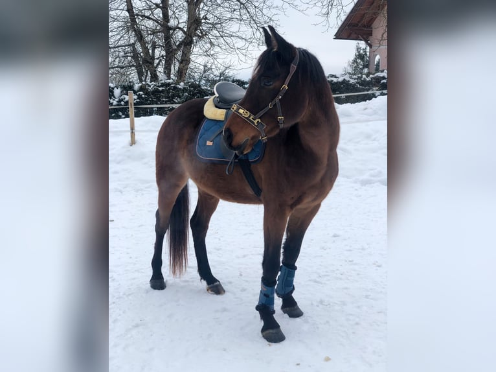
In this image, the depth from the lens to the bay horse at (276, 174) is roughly 3.25 m.
